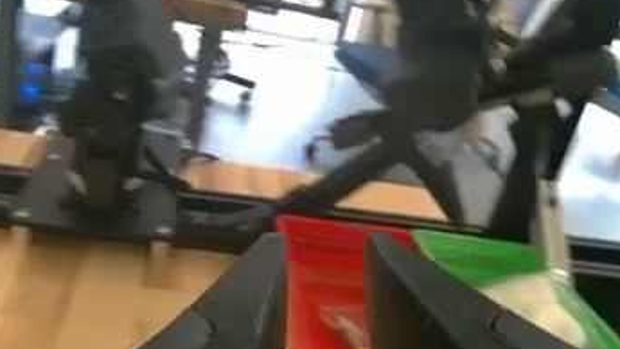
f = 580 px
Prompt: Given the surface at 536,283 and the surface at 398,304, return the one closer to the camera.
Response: the surface at 398,304

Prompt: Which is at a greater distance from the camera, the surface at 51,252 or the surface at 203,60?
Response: the surface at 203,60

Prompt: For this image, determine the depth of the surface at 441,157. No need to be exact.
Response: 0.43 m

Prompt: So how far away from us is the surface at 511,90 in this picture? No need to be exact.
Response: 0.47 m

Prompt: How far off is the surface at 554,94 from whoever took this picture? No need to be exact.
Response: 0.47 m

